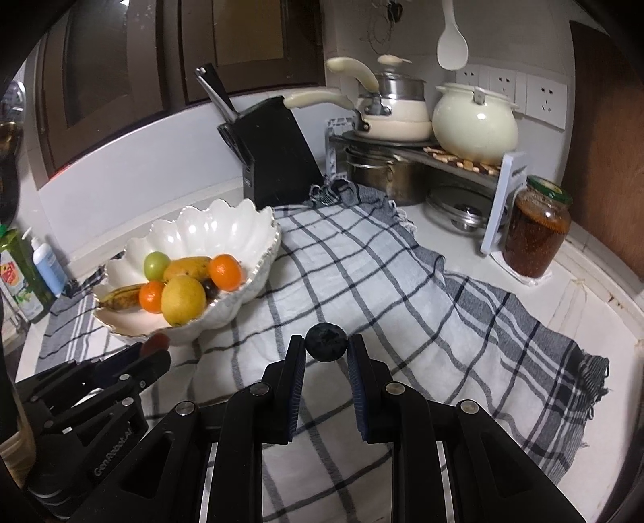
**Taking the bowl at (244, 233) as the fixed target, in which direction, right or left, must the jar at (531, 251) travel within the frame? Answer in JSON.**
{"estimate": "left"}

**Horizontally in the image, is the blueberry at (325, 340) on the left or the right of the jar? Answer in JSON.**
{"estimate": "left"}

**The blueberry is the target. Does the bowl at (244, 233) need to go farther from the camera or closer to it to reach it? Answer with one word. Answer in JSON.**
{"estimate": "closer"}

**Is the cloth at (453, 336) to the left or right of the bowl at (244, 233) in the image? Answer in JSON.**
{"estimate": "right"}

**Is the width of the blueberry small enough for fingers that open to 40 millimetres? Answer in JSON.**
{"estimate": true}

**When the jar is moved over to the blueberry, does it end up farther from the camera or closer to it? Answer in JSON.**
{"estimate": "closer"}

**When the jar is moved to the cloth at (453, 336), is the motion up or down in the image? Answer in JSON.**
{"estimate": "down"}

